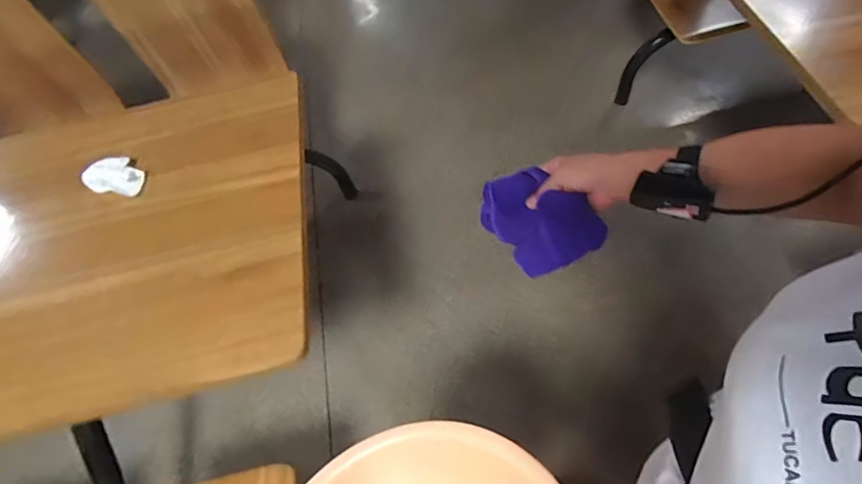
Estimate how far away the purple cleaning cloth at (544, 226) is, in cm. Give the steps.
Edge pixels: (508, 174), (570, 264)
Actual size ~ 13.3 cm
Apparent size = sqrt((570 - 508)**2 + (264 - 174)**2) = 109 px
Focal length ~ 460 px
Depth = focal length * actual size / apparent size = 460 * 13.3 / 109 = 56.1 cm
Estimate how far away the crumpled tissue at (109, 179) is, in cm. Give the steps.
Edge pixels: (81, 172), (146, 181)
Actual size ~ 11.4 cm
Apparent size = sqrt((146 - 81)**2 + (181 - 172)**2) = 66 px
Depth = focal length * actual size / apparent size = 460 * 11.4 / 66 = 79.5 cm
